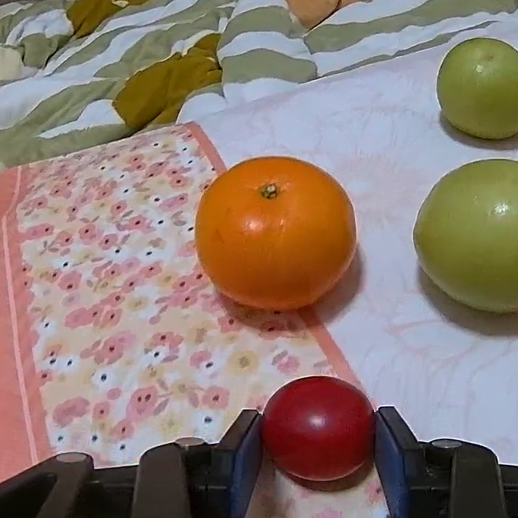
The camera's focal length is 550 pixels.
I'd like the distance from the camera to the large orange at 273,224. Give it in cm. 17.6
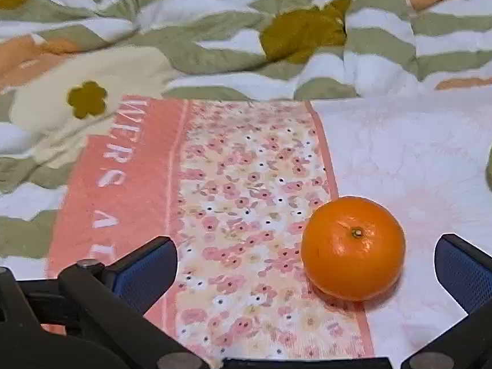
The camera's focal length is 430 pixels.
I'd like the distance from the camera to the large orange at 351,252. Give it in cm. 21.5
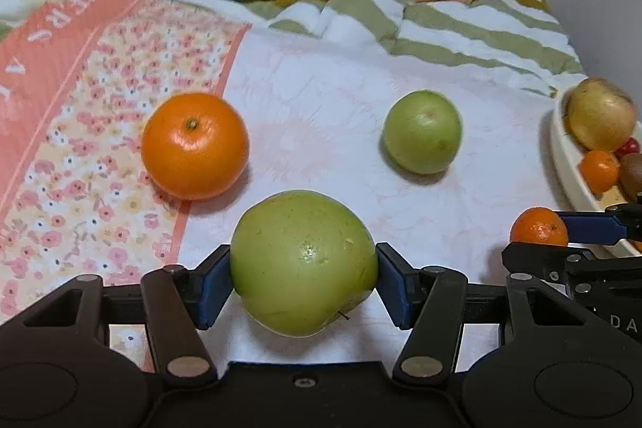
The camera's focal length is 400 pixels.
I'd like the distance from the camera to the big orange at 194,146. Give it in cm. 18.9
